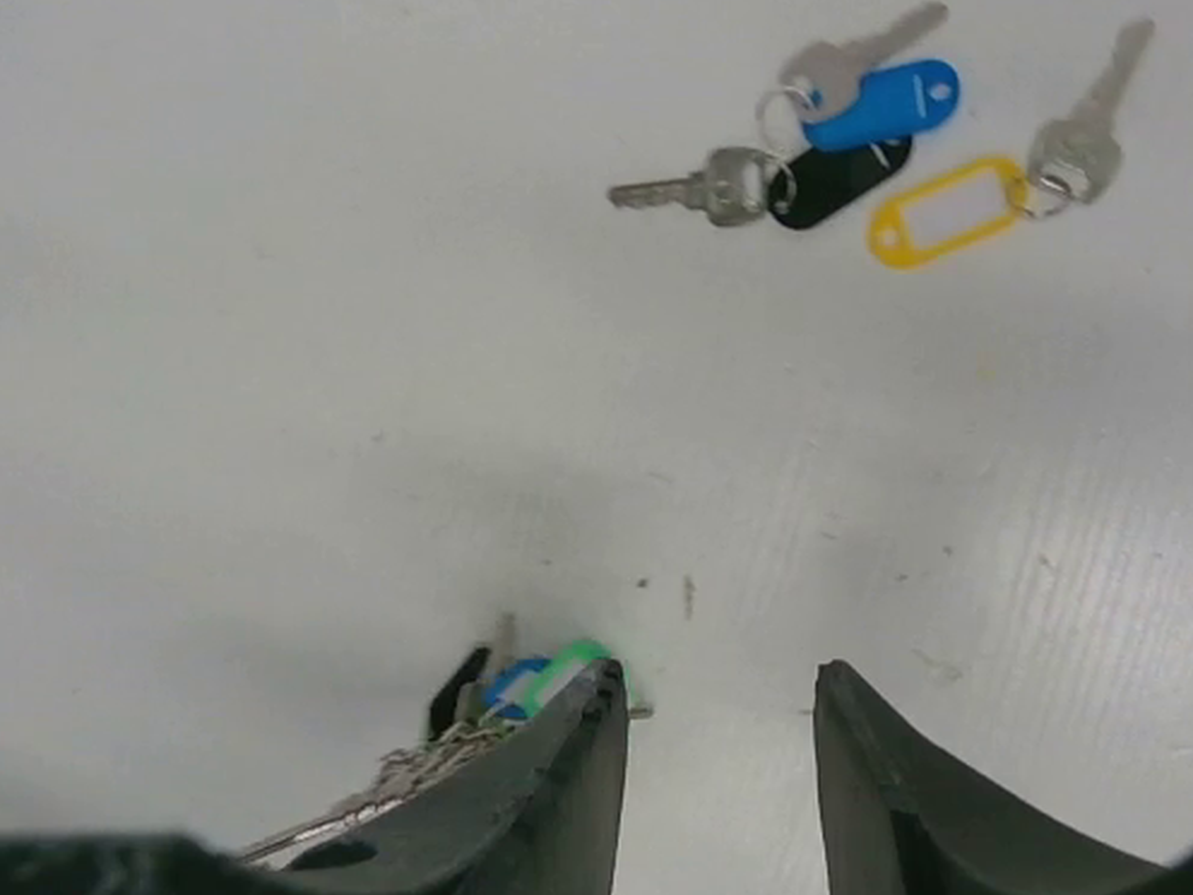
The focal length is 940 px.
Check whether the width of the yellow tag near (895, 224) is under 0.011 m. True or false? false
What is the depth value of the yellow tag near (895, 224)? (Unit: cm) Close to 28.8 cm.
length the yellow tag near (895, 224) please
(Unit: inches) Roughly 1.9 in.
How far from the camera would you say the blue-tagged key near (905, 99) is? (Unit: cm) Somewhere near 28.0 cm.
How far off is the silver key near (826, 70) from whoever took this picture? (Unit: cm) Roughly 28.6 cm.
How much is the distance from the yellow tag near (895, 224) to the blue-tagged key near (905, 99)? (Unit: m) About 0.036 m, straight-line.
